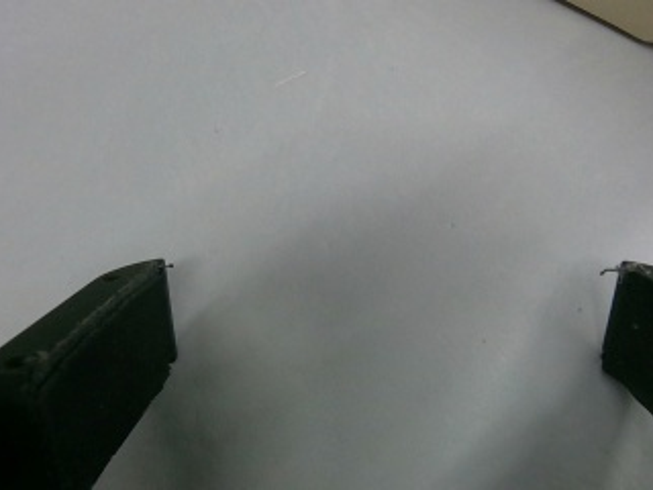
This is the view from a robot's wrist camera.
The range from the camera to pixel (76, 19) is 15.4 cm.
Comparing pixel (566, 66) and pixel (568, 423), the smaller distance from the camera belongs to pixel (568, 423).
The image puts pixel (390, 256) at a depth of 11.3 cm.
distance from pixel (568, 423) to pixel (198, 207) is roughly 10.4 cm
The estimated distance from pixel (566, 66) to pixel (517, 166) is 4.4 cm.
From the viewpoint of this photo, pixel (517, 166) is 12.1 cm away.
